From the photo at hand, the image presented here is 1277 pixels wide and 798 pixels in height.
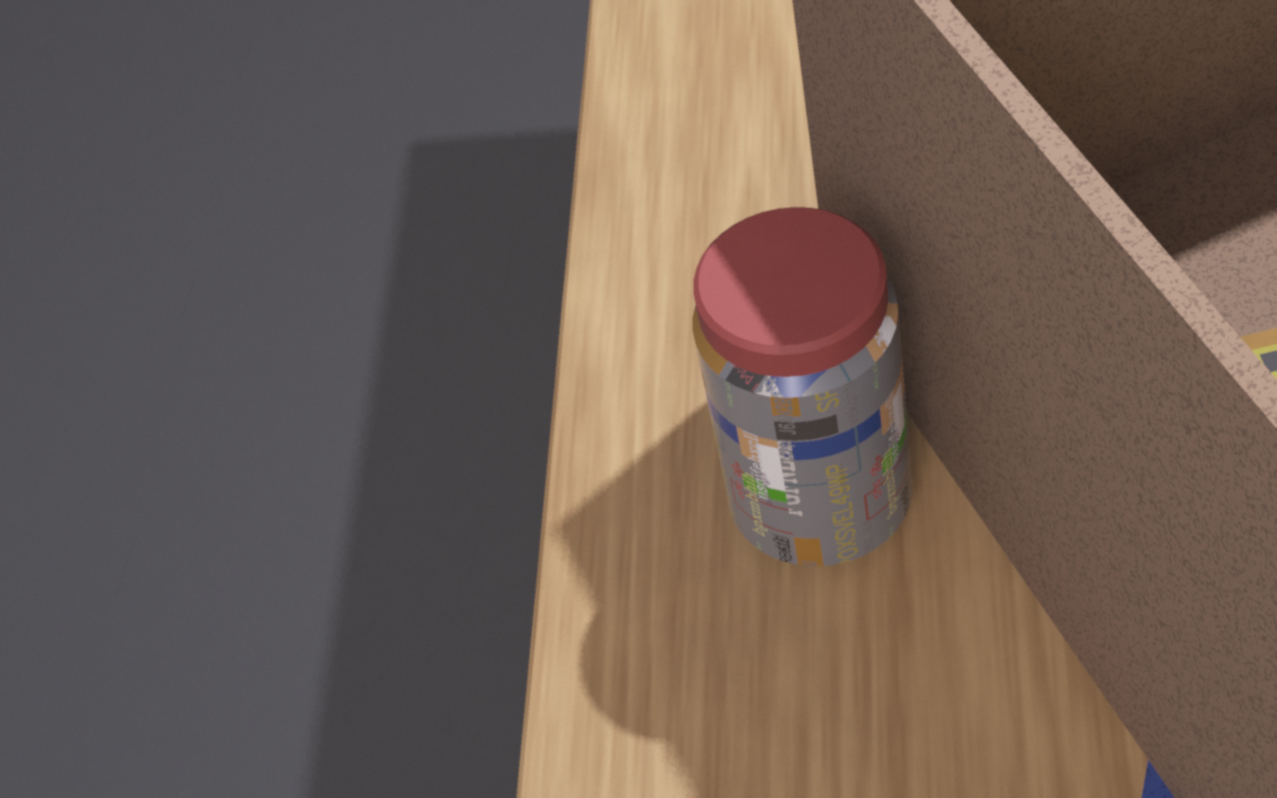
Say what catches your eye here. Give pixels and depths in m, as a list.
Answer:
- jar [804, 384]: 0.632 m

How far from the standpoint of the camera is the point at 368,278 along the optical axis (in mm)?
1886

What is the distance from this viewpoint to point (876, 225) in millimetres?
686

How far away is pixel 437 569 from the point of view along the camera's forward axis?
1.678m

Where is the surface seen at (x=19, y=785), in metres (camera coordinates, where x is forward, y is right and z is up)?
(1.614, -0.487, -0.304)

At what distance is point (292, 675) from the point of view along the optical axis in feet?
5.370

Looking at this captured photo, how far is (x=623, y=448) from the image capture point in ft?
2.494

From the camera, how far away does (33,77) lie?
2132mm

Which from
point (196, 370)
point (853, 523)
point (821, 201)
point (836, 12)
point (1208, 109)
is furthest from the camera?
point (196, 370)

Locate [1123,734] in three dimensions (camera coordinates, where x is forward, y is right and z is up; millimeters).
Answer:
(660, 156, -108)

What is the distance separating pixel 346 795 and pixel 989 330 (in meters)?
1.049

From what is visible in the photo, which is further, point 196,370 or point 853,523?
point 196,370

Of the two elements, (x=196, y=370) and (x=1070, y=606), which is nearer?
(x=1070, y=606)

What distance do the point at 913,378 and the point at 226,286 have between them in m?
1.282

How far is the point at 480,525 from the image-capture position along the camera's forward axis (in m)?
1.698

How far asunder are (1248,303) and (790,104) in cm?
21.0

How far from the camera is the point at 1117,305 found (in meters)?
0.517

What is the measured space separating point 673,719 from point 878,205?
184 mm
